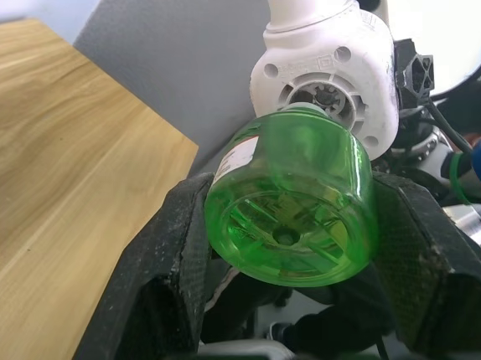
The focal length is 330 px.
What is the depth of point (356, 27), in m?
0.120
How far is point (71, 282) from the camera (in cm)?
25.4
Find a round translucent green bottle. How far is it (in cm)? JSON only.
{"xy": [290, 208], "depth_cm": 7.7}
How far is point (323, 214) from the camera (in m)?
0.076
